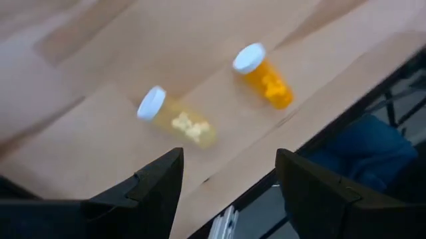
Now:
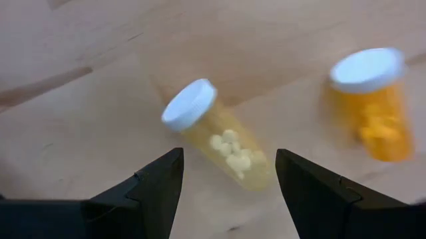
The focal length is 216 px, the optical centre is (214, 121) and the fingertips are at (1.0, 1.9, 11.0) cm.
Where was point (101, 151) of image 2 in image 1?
[102, 150]
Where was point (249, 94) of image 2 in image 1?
[188, 89]
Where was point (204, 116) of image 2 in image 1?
[163, 108]
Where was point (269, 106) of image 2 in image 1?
[203, 93]
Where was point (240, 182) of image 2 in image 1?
[199, 144]
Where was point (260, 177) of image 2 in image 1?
[211, 139]
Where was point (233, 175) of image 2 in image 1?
[193, 141]
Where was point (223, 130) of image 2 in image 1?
[178, 114]
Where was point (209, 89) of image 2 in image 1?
[161, 92]
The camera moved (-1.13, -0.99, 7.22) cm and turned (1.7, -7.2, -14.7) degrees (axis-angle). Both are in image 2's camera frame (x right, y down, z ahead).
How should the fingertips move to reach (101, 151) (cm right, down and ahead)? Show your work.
Match in image 1: (102, 150)
Lens distortion: small
Corrected for the turn = (102, 150) rotated by (-1.7, 7.2, 14.7) degrees = (130, 130)
Disparity in x = 130 − 101 = 29 px
Pixels from centre = 130 − 214 = -84 px
Depth = (focal length × move right − pixels from centre × move ahead) ÷ disparity = (216 × (-1.13) − (-84) × 7.22) ÷ 29 = (-244.08 − (-606.48)) ÷ 29 = 362.4 ÷ 29 = 12.5 cm
Right of the camera = (x − centre x) × depth ÷ focal length = (101 − 214) × 12.5 ÷ 216 = -6.5 cm
Down from the camera = (y − centre y) × depth ÷ focal length = (151 − 121) × 12.5 ÷ 216 = 1.7 cm
Offset = (right, down, depth) − fingertips = (-6.5, 1.7, 12.5) − (1.0, 1.9, 11.0) = (-7.5, -0.2, 1.5) cm
Between the fingers? no
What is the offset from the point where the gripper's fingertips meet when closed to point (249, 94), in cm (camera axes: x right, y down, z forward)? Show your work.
Match in image 1: (188, 89)
Lens distortion: small
Corrected for the turn = (188, 89) rotated by (-1.7, 7.2, 14.7) degrees = (223, 94)
Disparity in x = 223 − 249 = -26 px
Pixels from centre = 223 − 214 = 9 px
Depth = (focal length × move right − pixels from centre × move ahead) ÷ disparity = (216 × (-1.13) − 9 × 7.22) ÷ (-26) = (-244.08 − 64.98) ÷ (-26) = -309.06 ÷ (-26) = 11.9 cm
Right of the camera = (x − centre x) × depth ÷ focal length = (249 − 214) × 11.9 ÷ 216 = 1.9 cm
Down from the camera = (y − centre y) × depth ÷ focal length = (94 − 121) × 11.9 ÷ 216 = -1.5 cm
Offset = (right, down, depth) − fingertips = (1.9, -1.5, 11.9) − (1.0, 1.9, 11.0) = (0.9, -3.4, 0.9) cm
Between the fingers? no
